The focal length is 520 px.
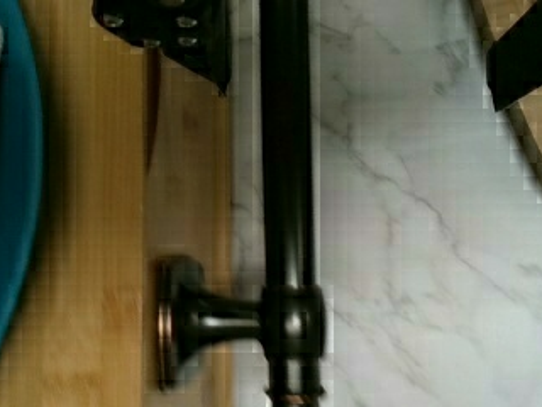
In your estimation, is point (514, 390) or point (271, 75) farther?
point (514, 390)

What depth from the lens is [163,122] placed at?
21.5 centimetres

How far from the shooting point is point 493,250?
283 mm

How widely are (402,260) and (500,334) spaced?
6.2 centimetres

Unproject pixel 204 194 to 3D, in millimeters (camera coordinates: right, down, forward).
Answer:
(-34, -5, 265)

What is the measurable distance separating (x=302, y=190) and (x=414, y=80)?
0.13 m

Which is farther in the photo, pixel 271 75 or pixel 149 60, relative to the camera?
pixel 271 75

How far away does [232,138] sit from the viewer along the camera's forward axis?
31.3 centimetres

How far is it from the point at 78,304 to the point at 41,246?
0.03 m

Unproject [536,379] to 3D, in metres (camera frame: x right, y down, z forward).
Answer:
(0.135, 0.090, 0.274)

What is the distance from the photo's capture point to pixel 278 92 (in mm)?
216

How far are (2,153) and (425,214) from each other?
0.698 feet

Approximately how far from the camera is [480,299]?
28.2 centimetres

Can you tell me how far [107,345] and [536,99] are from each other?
233 millimetres

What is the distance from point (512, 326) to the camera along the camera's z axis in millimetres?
278

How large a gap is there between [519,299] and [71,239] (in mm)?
224

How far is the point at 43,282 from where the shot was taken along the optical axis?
0.598ft

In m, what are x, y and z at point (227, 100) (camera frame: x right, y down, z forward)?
(-0.025, -0.061, 0.307)

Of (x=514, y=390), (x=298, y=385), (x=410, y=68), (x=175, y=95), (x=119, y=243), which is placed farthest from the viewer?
(x=410, y=68)

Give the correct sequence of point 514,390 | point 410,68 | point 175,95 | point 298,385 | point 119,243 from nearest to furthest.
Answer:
1. point 119,243
2. point 298,385
3. point 175,95
4. point 514,390
5. point 410,68

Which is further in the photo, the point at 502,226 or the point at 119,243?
the point at 502,226

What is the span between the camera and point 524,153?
0.935 feet

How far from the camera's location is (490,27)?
0.28 m
